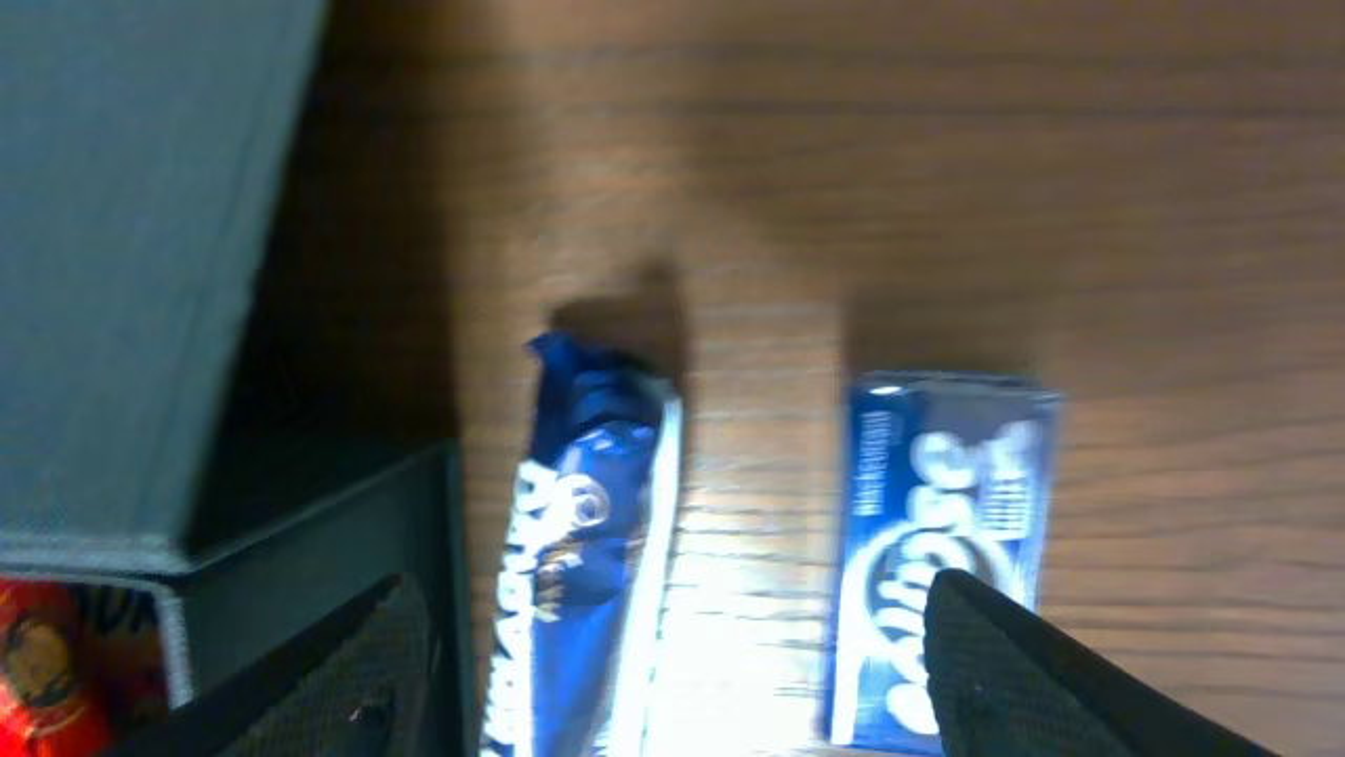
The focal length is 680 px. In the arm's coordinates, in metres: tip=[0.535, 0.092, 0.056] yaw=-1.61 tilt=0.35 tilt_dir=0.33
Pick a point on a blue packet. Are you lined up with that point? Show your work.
Blue packet: at (595, 490)
Spot straight below the gripper: (702, 496)
Error right in the image ≈ -0.019 m
Error up in the image ≈ 0.007 m
Image right, in the arm's axes = (cos(yaw), sin(yaw)) = (cos(-1.61), sin(-1.61)) = (-0.039, -0.999)
Image up, in the arm's axes = (-sin(yaw), cos(yaw)) = (0.999, -0.039)
Move = error right × image right + error up × image up = -0.019 × (-0.039, -0.999) + 0.007 × (0.999, -0.039) = (0.008, 0.019) m
New position = tip + move = (0.535, 0.092) + (0.008, 0.019) = (0.543, 0.111) m
Distance to move = √(0.008² + 0.019²) = 0.021 m
Lined up (within 0.02 m)? 0.021 ≥ 0.02, so no
